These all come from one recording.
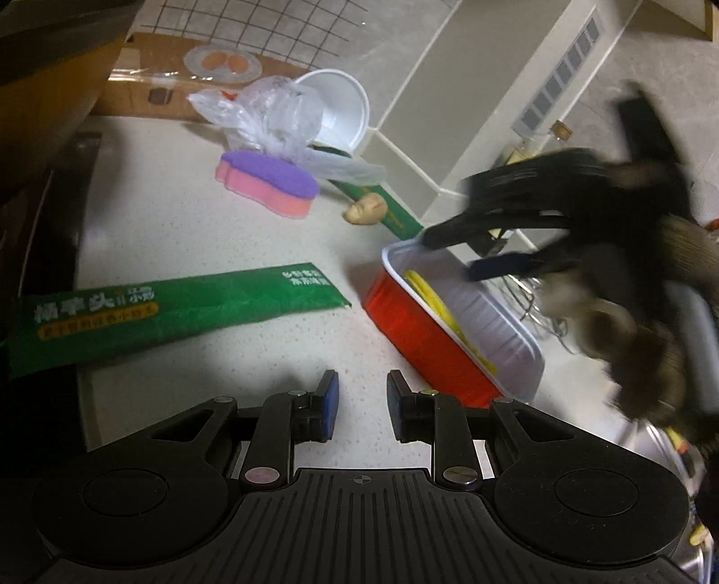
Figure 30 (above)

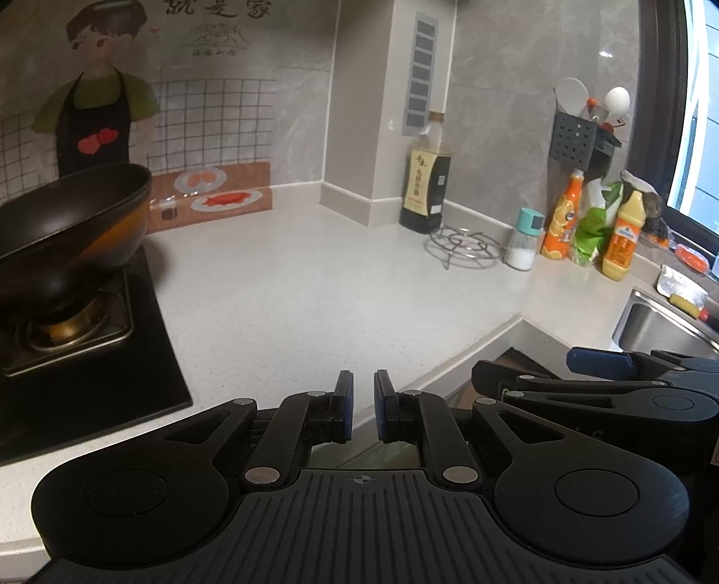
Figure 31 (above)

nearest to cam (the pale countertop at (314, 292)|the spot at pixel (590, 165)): The pale countertop at (314, 292).
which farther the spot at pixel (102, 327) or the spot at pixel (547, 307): The spot at pixel (547, 307).
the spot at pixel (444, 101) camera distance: 66.7 cm.
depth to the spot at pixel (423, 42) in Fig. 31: 54.8 cm.
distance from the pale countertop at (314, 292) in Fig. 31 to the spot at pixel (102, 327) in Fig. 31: 28.9 cm.
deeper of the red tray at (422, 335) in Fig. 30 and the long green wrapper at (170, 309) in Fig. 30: The red tray.
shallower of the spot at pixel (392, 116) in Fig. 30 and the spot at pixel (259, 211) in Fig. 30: The spot at pixel (259, 211) in Fig. 30.
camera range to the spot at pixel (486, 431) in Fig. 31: 7.6 cm.
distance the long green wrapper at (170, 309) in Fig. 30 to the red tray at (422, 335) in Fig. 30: 17.3 cm.
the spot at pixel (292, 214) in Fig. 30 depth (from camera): 33.2 cm.
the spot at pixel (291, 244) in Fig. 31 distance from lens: 58.9 cm.
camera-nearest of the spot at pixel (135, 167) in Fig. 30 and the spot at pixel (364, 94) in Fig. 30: The spot at pixel (135, 167) in Fig. 30.
